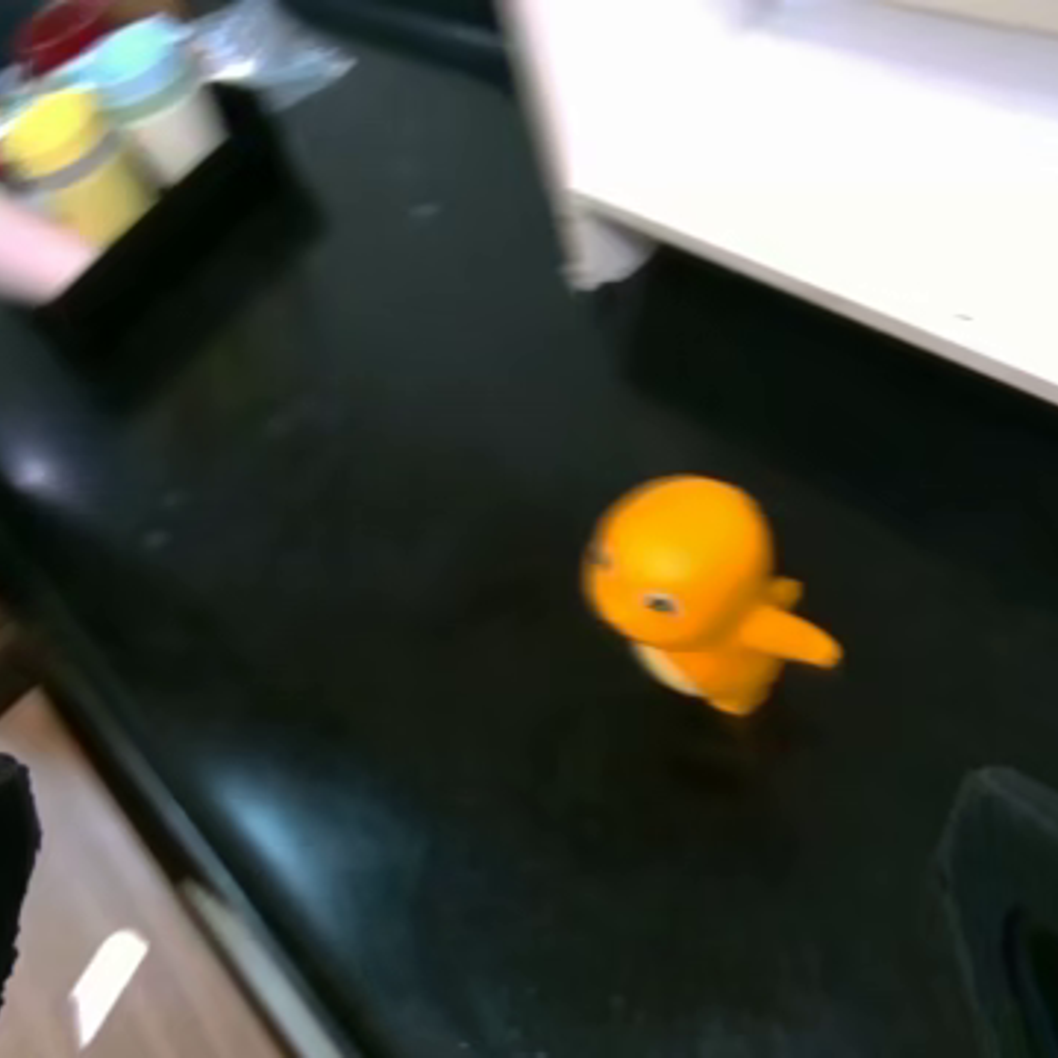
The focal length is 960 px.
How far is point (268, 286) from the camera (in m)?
0.717
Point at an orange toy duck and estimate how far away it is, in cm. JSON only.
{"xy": [686, 589], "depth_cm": 33.7}
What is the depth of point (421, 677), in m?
0.498
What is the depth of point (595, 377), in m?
0.577
